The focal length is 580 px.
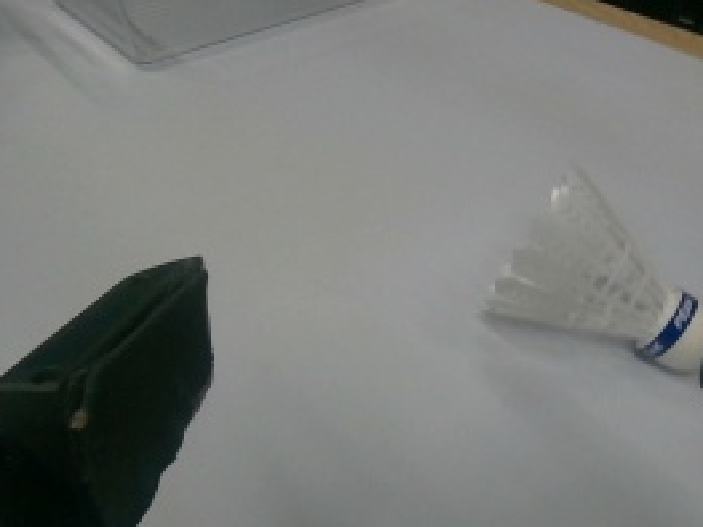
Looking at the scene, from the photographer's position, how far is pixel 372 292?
23.3 centimetres

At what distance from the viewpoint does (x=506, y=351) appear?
0.21 meters

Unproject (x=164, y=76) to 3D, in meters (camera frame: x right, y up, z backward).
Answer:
(-0.116, 0.117, -0.371)

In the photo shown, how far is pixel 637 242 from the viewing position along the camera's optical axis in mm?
252

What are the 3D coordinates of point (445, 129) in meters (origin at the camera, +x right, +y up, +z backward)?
(0.053, 0.075, -0.324)

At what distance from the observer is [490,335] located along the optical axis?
0.22 m

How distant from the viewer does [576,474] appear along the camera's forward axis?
0.575 ft

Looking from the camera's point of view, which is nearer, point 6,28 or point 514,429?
point 514,429

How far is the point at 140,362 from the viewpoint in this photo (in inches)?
2.88

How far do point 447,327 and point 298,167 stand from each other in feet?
0.41

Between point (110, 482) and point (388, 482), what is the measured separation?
123mm

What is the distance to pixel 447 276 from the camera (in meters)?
0.24

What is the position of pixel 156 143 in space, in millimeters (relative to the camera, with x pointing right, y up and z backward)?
(-102, 64, -315)

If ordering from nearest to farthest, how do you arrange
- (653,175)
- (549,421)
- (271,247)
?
(549,421) < (271,247) < (653,175)

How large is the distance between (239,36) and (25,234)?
0.724 feet

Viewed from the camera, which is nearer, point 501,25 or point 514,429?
point 514,429

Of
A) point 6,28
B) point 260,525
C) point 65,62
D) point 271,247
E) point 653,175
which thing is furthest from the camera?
point 6,28

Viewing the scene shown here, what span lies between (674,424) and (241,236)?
0.605 feet

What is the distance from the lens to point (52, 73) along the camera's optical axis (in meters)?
0.37

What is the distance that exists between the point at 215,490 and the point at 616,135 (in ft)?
0.90

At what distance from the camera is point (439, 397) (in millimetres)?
197

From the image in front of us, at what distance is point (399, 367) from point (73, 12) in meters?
0.38

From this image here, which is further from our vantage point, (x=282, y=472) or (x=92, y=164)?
(x=92, y=164)
